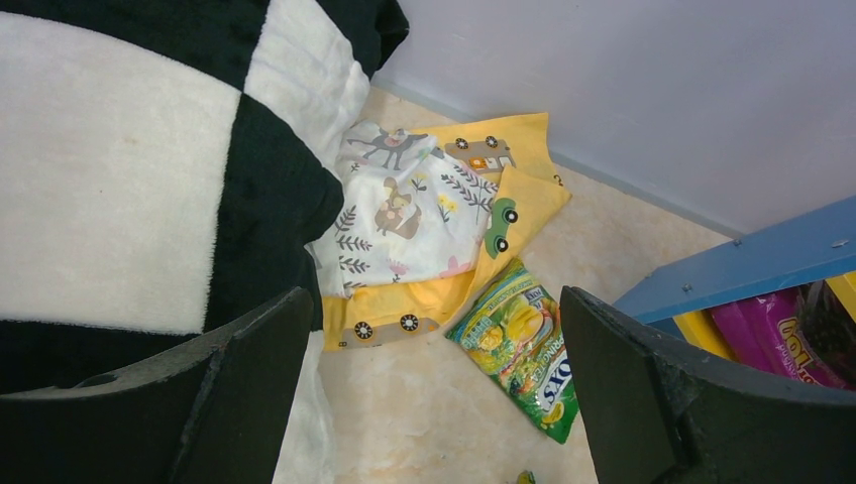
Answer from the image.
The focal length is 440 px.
After a 470mm push forward along its pointing axis, is the end effector still shy of the cloth near column 404, row 217? (yes/no) Answer: no
How far would my fingertips travel in a straight line to get to the loose bag near column 515, row 348? Use mm. Answer: around 347mm
